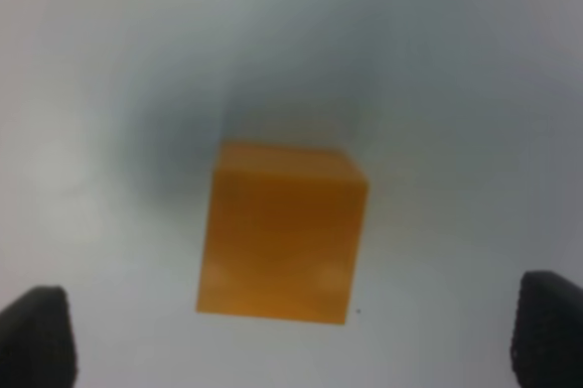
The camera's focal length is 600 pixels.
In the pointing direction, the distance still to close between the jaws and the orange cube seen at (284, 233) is 3.6 centimeters.
